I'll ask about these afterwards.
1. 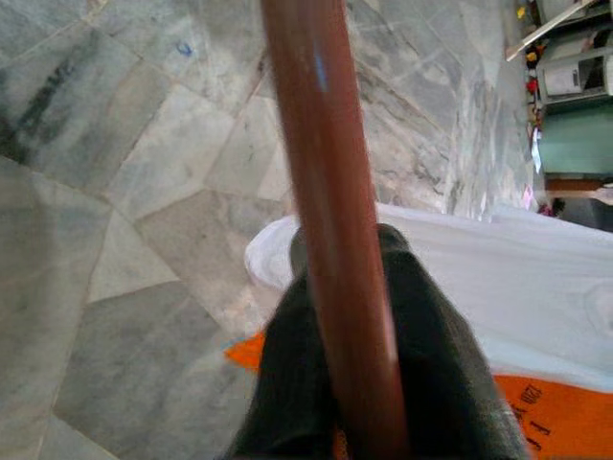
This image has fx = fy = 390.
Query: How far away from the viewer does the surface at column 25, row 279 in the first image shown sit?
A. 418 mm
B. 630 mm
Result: B.
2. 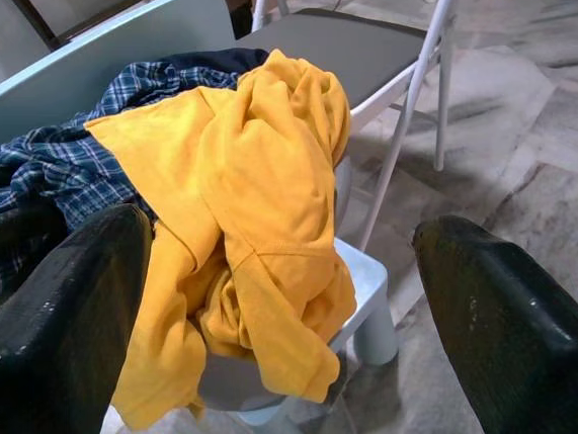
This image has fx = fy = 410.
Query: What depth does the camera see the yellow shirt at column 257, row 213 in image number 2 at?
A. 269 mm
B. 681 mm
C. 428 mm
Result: A.
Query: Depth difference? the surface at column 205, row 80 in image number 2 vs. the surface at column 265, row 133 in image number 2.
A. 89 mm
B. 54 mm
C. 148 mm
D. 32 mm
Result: C.
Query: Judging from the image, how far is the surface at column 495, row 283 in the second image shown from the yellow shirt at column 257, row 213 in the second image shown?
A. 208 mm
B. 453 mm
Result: A.
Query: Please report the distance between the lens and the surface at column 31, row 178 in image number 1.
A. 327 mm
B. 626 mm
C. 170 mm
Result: B.
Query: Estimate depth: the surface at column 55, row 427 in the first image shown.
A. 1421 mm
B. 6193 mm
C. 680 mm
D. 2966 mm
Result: C.
